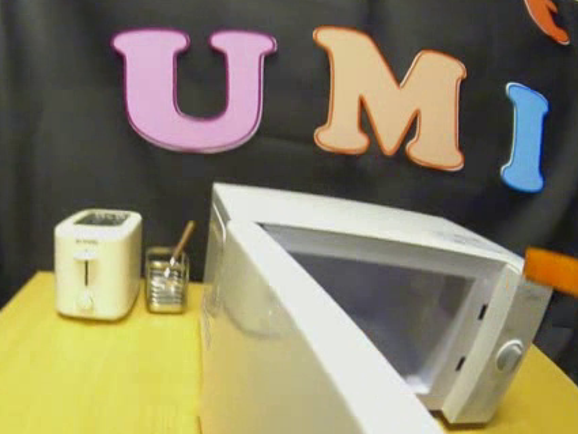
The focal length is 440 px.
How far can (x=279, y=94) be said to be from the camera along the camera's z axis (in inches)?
35.29

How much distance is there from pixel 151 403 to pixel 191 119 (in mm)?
649

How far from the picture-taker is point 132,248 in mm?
683

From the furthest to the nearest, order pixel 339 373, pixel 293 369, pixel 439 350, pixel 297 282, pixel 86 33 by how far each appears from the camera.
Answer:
pixel 86 33 → pixel 439 350 → pixel 297 282 → pixel 293 369 → pixel 339 373

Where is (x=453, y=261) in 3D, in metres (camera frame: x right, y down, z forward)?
(0.206, 0.045, 0.509)

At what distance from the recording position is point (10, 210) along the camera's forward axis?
802 mm

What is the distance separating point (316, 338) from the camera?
0.695 ft

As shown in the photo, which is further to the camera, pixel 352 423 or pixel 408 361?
pixel 408 361

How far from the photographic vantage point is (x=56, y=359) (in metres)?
0.486

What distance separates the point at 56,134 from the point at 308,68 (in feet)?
1.823

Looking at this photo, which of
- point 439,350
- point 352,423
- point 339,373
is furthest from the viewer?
point 439,350

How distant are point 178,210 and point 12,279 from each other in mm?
426

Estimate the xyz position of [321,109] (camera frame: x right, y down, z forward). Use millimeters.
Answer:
(88, -258, 918)

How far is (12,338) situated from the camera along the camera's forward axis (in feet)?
1.676

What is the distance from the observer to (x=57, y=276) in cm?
61.7

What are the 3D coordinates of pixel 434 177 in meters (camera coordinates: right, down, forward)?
(0.352, -0.121, 0.992)

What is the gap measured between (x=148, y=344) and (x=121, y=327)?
7.2 cm

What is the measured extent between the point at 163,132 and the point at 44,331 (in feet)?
1.714

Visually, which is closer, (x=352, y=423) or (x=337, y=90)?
(x=352, y=423)

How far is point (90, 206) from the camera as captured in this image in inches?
34.13

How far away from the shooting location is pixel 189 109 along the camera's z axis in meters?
0.878

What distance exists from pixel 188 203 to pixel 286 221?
0.492 metres
